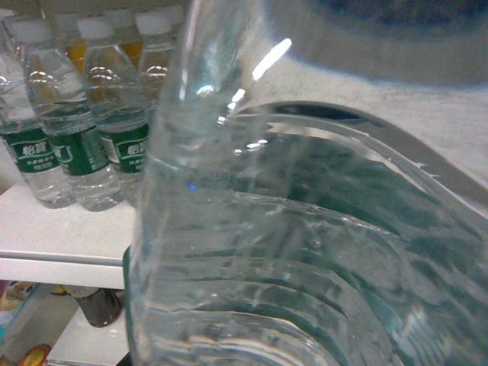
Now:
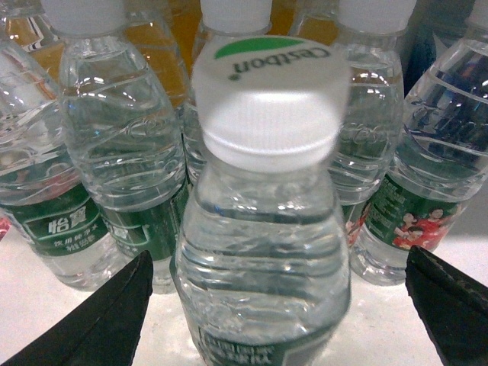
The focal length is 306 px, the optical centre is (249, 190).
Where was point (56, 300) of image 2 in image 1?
[33, 212]
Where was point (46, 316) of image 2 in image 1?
[25, 219]
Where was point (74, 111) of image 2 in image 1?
[30, 81]
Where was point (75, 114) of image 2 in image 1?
[31, 82]
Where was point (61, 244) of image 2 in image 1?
[30, 163]
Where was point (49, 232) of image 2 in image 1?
[24, 154]
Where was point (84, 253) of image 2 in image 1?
[46, 174]
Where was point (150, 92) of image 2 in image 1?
[64, 71]
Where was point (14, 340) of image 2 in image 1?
[4, 227]
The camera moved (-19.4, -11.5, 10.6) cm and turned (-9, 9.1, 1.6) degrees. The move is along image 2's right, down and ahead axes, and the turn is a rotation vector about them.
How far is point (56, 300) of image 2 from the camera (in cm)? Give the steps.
In image 1: (33, 212)
Lens distortion: small
Without the rotation = (33, 212) rotated by (9, -9.1, -1.6) degrees = (-49, 171)
Parallax in y = 171 − 300 = -129 px
Pixels from centre = 171 − 190 = -19 px
Depth = (focal length × move down − pixels from centre × move ahead) ÷ parallax = (306 × (-11.5) − (-19) × 10.6) ÷ (-129) = (-3519 − (-201.4)) ÷ (-129) = -3317.6 ÷ (-129) = 25.7 cm
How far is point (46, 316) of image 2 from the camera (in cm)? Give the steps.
In image 1: (25, 219)
Lens distortion: small
Without the rotation = (25, 219) rotated by (9, -9.1, -1.6) degrees = (-59, 179)
Parallax in y = 179 − 316 = -137 px
Pixels from centre = 179 − 190 = -11 px
Depth = (focal length × move down − pixels from centre × move ahead) ÷ parallax = (306 × (-11.5) − (-11) × 10.6) ÷ (-137) = (-3519 − (-116.6)) ÷ (-137) = -3402.4 ÷ (-137) = 24.8 cm
